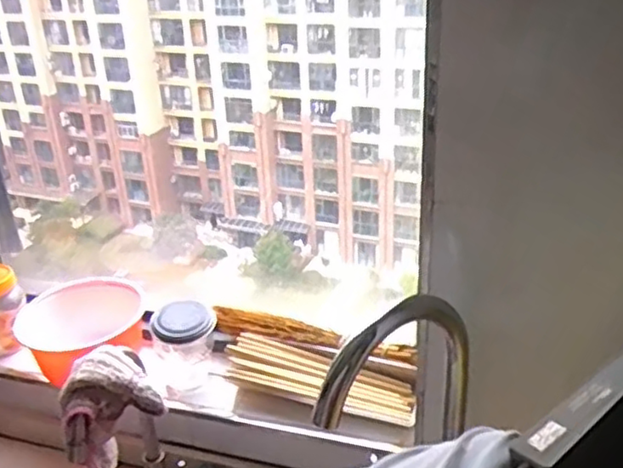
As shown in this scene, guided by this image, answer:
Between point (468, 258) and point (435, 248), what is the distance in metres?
0.04

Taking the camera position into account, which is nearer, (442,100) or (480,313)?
(442,100)

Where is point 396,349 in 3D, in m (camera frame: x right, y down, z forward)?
(0.110, 0.149, 0.862)

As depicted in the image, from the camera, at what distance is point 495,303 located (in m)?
0.69

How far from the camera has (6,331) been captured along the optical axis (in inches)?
37.85

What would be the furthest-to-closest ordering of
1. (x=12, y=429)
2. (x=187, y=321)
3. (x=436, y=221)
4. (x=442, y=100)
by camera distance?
(x=12, y=429) > (x=187, y=321) > (x=436, y=221) > (x=442, y=100)

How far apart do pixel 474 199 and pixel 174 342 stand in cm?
42.2

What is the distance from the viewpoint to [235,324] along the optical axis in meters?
0.92

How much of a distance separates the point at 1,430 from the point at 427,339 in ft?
2.21

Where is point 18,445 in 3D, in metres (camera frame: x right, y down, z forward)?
(-0.438, 0.316, 0.988)

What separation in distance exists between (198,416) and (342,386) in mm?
394

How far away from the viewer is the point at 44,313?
2.997ft

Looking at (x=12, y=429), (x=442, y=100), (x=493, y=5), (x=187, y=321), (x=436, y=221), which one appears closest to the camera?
(x=493, y=5)

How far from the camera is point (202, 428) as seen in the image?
88.8 cm

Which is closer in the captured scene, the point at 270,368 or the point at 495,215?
the point at 495,215

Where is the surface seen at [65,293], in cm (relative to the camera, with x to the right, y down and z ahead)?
(-35.2, 8.5, 95.1)

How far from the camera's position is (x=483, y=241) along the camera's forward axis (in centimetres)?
66.9

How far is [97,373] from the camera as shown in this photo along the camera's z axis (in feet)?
2.20

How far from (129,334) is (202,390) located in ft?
0.45

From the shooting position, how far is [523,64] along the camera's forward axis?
57.5 cm

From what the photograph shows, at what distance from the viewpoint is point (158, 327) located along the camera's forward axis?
855 millimetres

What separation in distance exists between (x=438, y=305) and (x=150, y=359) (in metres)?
0.46

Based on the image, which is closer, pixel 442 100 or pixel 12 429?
pixel 442 100
